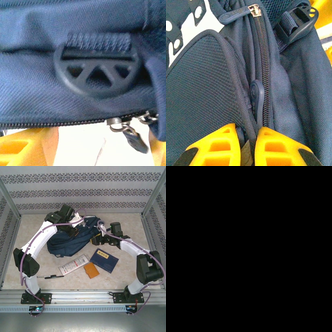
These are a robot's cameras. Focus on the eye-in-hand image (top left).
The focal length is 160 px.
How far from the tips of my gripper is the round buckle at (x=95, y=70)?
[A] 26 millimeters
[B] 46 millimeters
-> [B]
